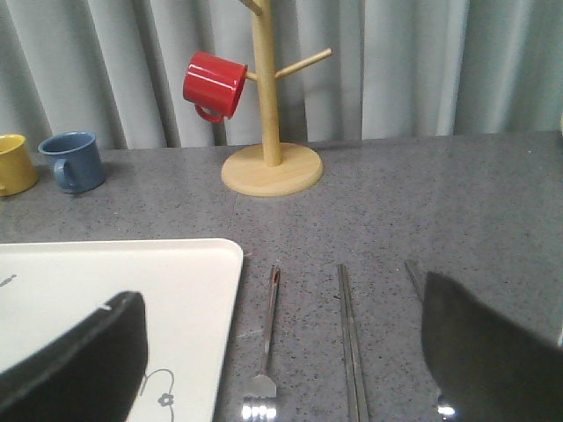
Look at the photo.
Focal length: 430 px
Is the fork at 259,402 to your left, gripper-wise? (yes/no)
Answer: yes
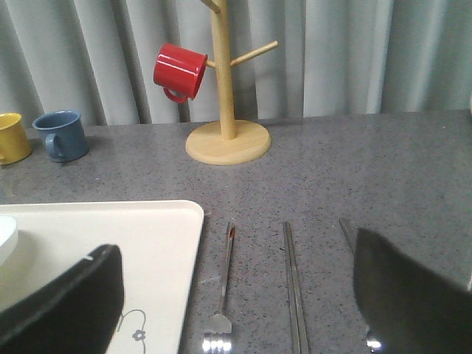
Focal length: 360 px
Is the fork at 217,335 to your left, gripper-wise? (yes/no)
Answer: yes
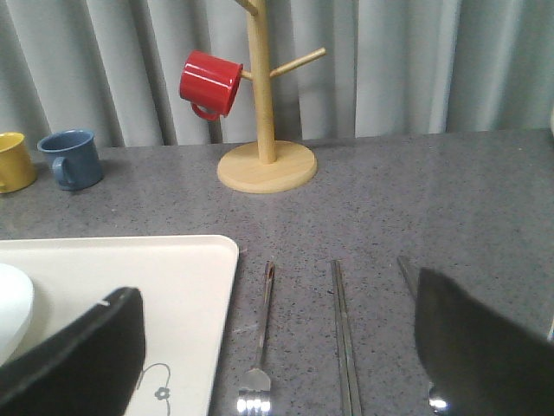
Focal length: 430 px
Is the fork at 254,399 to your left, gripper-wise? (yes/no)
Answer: yes
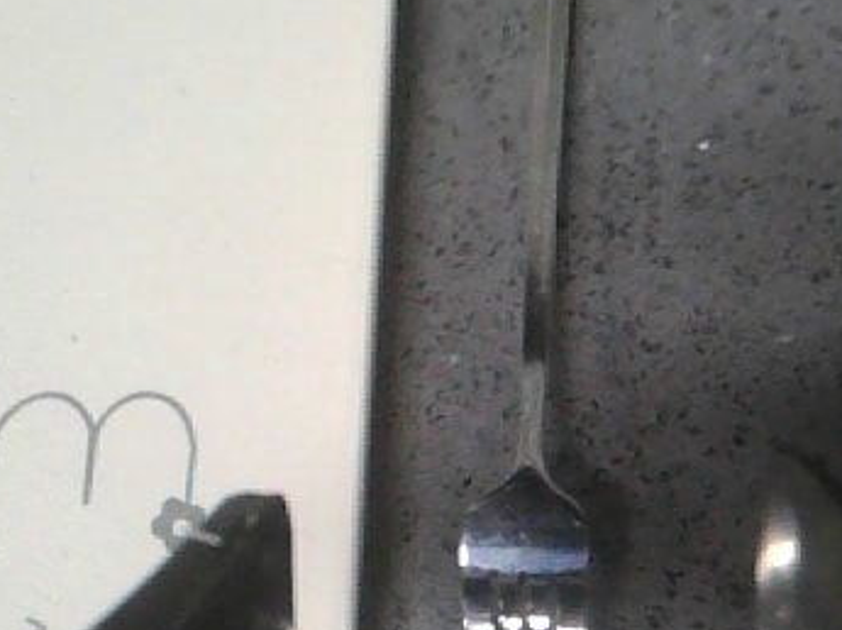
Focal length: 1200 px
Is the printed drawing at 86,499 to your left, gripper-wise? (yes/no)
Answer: yes
